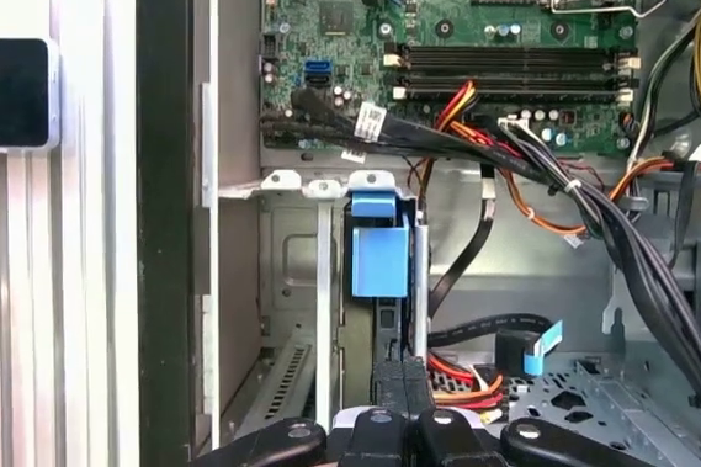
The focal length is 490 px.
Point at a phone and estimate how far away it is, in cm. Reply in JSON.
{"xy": [17, 68], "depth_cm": 33.5}
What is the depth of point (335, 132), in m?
0.264
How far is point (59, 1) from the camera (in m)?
0.341
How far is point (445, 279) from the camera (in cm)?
29.1
